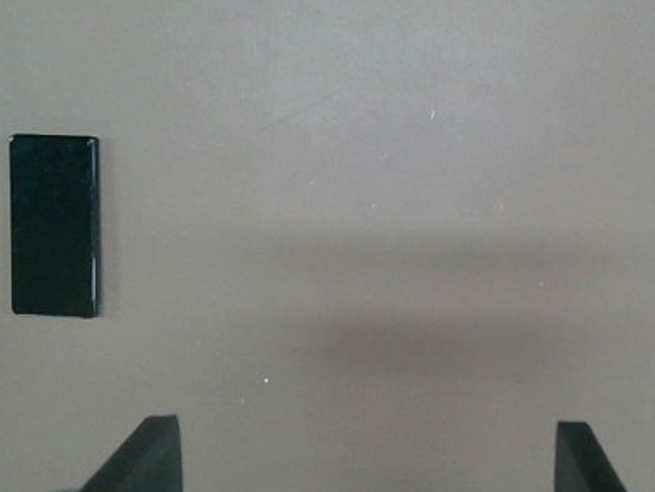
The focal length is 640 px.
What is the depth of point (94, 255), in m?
0.546
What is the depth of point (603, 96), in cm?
54.5
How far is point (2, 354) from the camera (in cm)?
55.8
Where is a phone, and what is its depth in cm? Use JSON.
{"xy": [53, 167], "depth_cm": 53.4}
